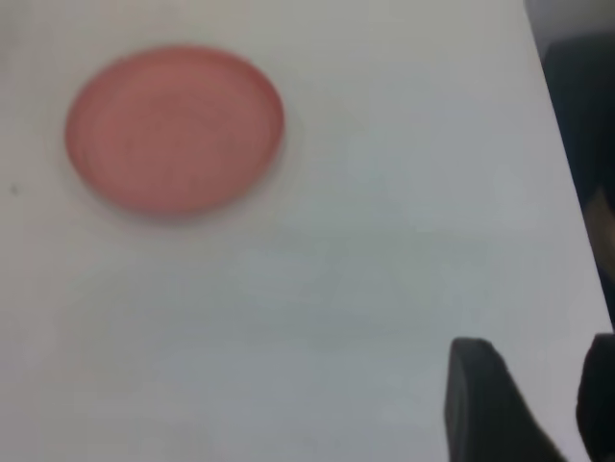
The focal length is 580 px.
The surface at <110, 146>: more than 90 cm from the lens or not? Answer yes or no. No
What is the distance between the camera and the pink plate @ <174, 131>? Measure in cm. About 57.4 cm
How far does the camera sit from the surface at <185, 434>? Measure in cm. About 42.7 cm
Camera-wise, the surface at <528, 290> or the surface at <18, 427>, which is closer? The surface at <18, 427>
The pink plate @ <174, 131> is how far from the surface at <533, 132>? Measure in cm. About 35.7 cm
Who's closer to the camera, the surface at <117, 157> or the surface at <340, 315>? The surface at <340, 315>
